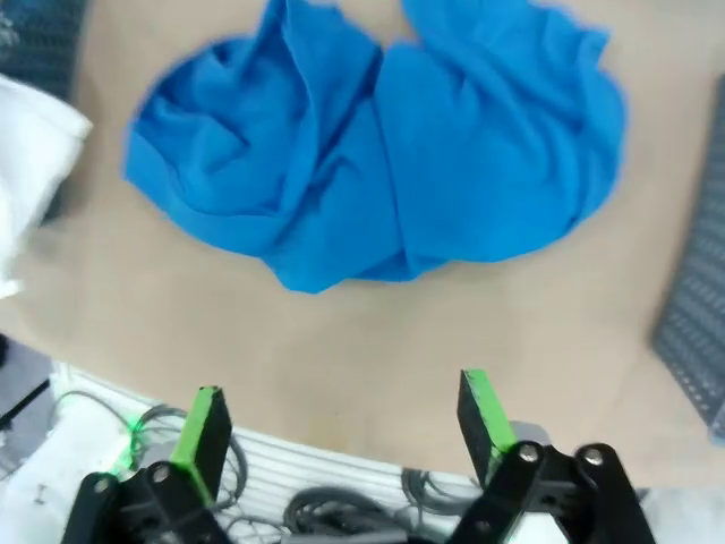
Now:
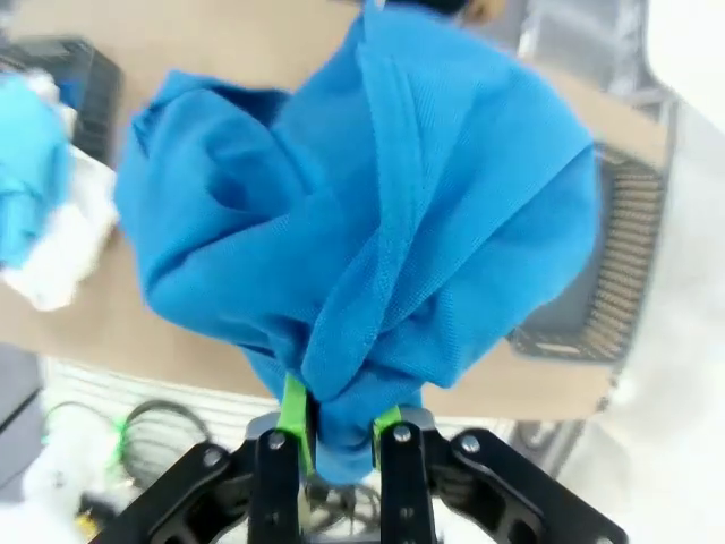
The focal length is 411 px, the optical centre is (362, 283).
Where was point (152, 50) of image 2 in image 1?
out of view
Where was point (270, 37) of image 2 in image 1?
out of view
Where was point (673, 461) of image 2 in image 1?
out of view
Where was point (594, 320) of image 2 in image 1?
out of view
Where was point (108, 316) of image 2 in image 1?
[84, 305]
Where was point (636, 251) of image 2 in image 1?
out of view
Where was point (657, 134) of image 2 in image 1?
out of view
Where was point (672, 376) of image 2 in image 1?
out of view
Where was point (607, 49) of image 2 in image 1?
out of view
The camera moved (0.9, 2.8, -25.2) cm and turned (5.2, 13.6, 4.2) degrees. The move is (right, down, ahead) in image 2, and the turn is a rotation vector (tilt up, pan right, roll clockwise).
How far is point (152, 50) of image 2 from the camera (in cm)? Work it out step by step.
Match in image 1: out of view, so can't triangulate
Depth ~ 45.7 cm
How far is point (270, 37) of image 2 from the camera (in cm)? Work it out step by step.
Match in image 1: out of view, so can't triangulate
Depth ~ 48.0 cm
